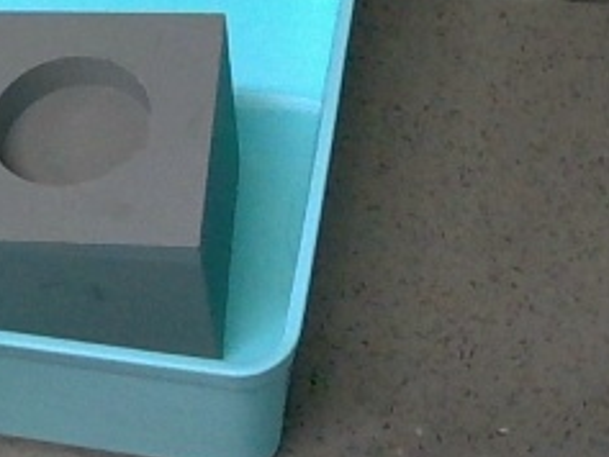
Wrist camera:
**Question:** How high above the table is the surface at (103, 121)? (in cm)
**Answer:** It's 7.2 cm up.

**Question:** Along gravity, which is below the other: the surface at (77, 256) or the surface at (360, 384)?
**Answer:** It's the surface at (360, 384).

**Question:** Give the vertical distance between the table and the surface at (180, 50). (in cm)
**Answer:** Its height is 8.2 cm.

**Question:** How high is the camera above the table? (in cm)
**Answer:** The camera is at 32.3 cm.

